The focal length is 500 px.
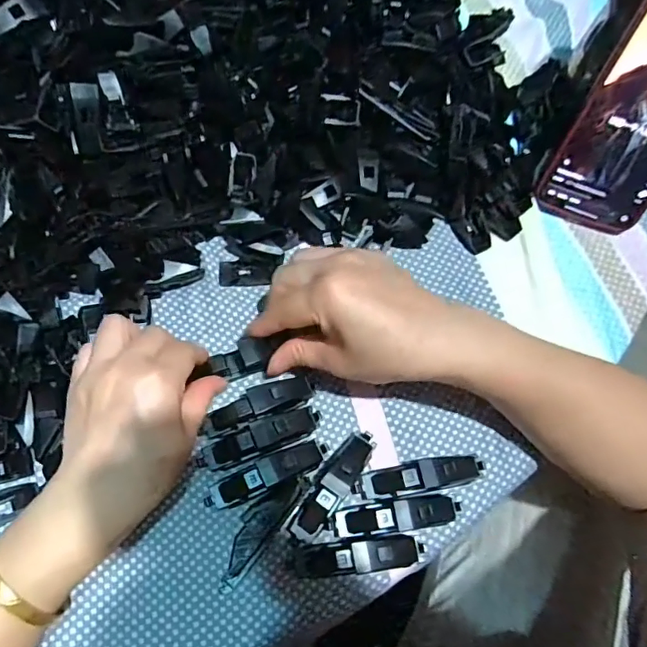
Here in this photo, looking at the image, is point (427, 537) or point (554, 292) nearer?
point (427, 537)

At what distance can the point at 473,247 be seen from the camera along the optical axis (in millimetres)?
395

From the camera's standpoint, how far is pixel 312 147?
1.258 feet

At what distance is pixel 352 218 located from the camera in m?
0.387

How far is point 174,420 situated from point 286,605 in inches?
5.11

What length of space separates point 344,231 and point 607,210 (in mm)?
196

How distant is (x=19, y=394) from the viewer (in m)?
0.290

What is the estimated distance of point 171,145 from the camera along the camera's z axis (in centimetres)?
33.9

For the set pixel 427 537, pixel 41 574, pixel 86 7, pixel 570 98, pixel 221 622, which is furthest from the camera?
pixel 570 98

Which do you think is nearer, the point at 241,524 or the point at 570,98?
the point at 241,524

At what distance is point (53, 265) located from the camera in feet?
1.072

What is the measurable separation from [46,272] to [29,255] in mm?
15

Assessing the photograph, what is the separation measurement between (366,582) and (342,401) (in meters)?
0.113

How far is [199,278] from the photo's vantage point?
358 mm

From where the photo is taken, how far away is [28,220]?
1.068 feet

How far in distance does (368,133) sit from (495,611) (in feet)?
1.302

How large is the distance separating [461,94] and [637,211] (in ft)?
0.506

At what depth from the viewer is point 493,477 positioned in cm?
32.7

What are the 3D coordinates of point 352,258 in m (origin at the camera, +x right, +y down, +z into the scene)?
(0.013, -0.033, 0.287)

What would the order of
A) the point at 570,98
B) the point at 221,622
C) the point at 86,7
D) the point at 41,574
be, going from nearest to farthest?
1. the point at 41,574
2. the point at 221,622
3. the point at 86,7
4. the point at 570,98

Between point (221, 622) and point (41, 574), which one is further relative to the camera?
point (221, 622)

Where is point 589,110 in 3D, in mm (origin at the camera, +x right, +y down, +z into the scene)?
(179, -142, 394)

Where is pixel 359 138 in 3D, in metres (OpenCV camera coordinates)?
(0.022, -0.130, 0.394)
